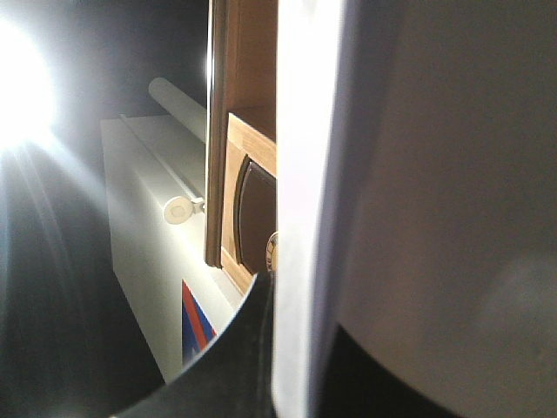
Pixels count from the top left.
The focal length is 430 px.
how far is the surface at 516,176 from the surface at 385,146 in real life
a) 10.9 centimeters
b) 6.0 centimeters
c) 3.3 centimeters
b
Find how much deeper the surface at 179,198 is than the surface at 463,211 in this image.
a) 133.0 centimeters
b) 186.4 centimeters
a
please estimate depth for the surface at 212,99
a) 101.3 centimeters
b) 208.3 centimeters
a
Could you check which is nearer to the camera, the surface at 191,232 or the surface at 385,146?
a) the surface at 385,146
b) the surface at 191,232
a
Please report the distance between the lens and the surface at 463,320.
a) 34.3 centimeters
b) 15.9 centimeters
b
